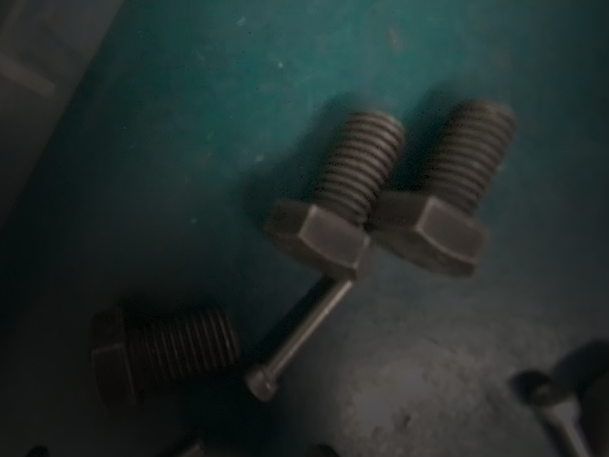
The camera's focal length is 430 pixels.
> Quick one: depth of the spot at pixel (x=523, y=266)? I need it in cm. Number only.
11.7
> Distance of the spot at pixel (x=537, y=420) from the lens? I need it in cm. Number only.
12.1
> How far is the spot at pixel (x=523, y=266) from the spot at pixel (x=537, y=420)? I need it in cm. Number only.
3.5
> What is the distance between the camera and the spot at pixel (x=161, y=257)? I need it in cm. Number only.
10.4
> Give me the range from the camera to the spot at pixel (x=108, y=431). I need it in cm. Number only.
10.5
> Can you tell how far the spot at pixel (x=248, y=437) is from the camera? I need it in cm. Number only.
11.1
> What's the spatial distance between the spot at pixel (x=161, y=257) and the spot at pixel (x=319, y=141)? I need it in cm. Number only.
4.7
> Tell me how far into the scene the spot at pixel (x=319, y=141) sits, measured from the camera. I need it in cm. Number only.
10.8
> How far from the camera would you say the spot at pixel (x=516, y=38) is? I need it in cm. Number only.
11.3
